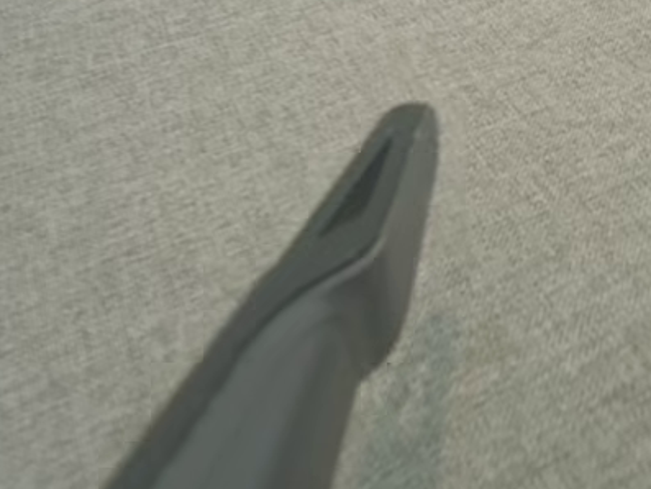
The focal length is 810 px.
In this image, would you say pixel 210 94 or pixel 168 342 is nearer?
pixel 168 342

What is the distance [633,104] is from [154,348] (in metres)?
0.094

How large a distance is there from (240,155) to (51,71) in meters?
0.052

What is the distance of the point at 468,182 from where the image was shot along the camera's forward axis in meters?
0.146

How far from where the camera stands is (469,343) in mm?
127

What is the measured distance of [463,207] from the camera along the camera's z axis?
143 millimetres

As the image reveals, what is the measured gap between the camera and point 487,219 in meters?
0.140

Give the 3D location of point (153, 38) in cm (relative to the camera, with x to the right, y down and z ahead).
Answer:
(-3.7, -4.5, 18.8)

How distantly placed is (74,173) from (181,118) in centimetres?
2.1

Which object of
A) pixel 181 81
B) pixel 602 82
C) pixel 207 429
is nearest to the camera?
pixel 207 429

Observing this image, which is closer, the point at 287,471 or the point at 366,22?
the point at 287,471

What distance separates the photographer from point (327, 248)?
0.276 ft

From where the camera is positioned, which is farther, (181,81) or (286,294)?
(181,81)

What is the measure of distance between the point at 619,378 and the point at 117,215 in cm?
9.0

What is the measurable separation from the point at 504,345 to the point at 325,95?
67 millimetres

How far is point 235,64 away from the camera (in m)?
0.177

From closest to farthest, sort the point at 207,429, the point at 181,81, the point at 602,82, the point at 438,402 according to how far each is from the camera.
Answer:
1. the point at 207,429
2. the point at 438,402
3. the point at 602,82
4. the point at 181,81

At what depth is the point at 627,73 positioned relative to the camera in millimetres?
156

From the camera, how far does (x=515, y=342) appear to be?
0.411ft

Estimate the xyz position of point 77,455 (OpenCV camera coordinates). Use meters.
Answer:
(-0.032, 0.028, 0.130)

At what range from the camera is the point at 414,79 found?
16.5 cm

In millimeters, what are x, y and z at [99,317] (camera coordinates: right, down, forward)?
(-33, 10, 143)

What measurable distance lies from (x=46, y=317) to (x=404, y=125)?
7.2 centimetres
